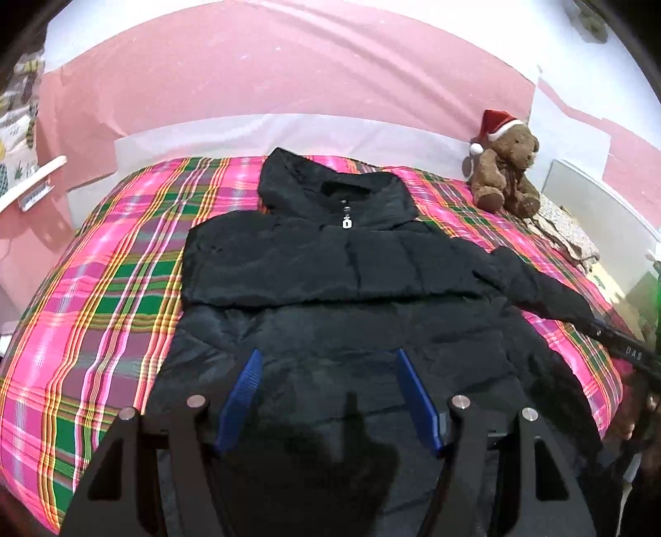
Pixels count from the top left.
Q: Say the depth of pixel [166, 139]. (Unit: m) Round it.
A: 0.64
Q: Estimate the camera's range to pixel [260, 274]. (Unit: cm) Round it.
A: 29
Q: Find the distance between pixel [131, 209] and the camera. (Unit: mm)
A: 445
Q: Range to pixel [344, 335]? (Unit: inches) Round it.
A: 10
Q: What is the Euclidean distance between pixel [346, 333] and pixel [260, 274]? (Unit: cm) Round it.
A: 12
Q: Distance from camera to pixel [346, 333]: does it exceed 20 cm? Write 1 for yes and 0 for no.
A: 1
